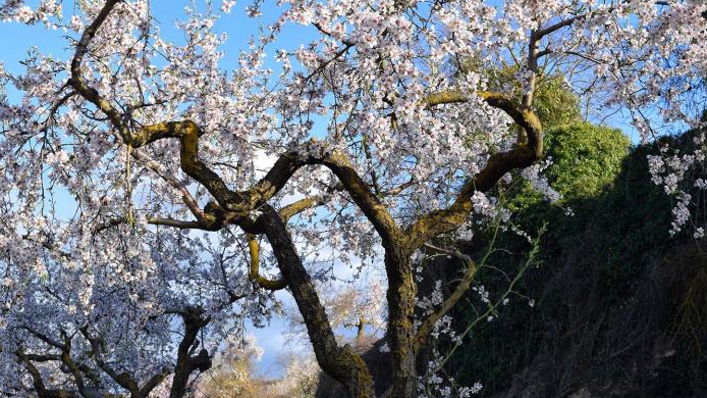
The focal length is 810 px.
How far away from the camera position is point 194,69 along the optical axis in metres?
8.16

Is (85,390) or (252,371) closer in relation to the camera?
(85,390)

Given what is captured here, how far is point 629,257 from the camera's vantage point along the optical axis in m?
11.3

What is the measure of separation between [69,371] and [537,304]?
30.9 feet

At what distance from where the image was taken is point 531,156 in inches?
295

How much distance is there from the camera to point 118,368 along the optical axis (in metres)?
15.5

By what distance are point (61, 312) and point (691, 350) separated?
10686mm

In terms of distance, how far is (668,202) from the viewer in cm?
1087

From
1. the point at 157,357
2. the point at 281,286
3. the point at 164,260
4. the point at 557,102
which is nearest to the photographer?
the point at 281,286

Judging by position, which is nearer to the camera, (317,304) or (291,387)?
(317,304)

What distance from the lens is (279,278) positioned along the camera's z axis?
30.1 ft

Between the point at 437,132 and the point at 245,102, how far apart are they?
198 cm

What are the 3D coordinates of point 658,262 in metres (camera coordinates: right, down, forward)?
(3.83, 0.80, 10.27)

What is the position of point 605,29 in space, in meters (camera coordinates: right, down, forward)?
(2.29, -1.54, 7.40)

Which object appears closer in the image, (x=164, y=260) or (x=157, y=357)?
(x=164, y=260)

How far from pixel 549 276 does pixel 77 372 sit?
8376 mm

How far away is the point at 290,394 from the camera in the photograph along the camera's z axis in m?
39.3

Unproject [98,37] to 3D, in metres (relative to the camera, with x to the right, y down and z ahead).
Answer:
(-2.52, -1.60, 7.94)

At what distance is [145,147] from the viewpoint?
8.22 m

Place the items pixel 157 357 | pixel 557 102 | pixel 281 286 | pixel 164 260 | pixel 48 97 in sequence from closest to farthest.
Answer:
pixel 48 97
pixel 281 286
pixel 164 260
pixel 157 357
pixel 557 102

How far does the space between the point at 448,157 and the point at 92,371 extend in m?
10.6

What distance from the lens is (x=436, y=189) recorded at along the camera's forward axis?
9483 millimetres

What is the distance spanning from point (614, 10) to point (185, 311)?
880 cm
